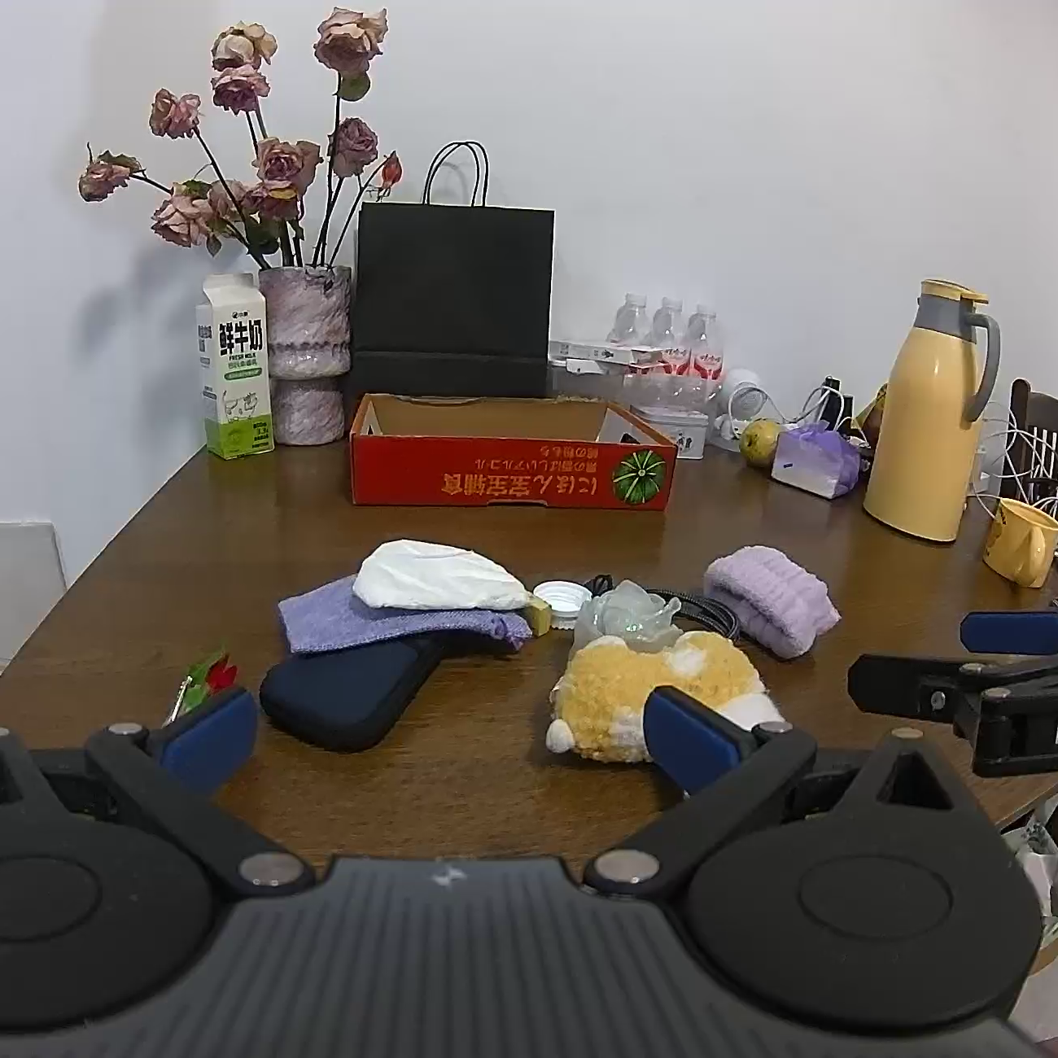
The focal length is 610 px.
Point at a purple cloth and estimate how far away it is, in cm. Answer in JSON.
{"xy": [325, 618], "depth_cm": 34.1}
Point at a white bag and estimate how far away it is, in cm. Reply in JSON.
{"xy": [406, 574], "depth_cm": 35.5}
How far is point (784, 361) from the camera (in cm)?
90.6
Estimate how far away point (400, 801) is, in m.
0.257
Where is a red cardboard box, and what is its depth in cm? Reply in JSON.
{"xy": [415, 449], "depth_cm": 56.8}
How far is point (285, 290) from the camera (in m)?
0.700
